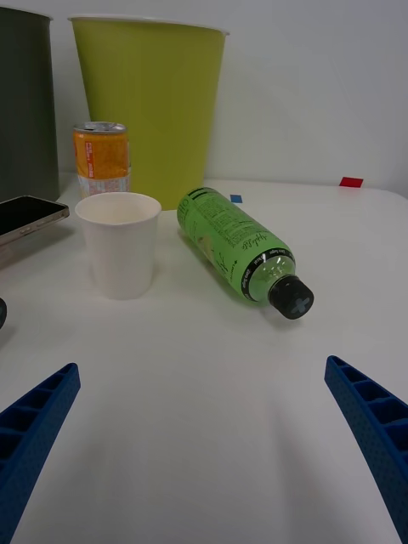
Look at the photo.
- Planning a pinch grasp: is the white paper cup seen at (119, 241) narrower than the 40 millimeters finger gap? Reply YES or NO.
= NO
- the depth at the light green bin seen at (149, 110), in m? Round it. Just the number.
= 0.41
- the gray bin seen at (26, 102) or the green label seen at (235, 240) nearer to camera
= green label
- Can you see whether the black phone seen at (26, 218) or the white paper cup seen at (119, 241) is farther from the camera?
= black phone
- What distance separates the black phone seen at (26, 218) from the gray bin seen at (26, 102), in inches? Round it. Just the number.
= 6
